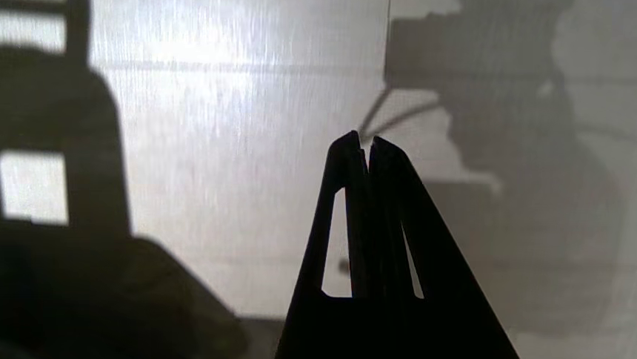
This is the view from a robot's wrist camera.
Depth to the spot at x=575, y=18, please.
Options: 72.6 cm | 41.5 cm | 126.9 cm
41.5 cm
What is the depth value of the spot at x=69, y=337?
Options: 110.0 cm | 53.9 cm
53.9 cm
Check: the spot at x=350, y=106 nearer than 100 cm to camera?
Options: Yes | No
Yes
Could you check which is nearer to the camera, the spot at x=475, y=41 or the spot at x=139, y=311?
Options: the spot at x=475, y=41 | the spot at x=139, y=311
the spot at x=475, y=41
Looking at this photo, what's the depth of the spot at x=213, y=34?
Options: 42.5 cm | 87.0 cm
42.5 cm
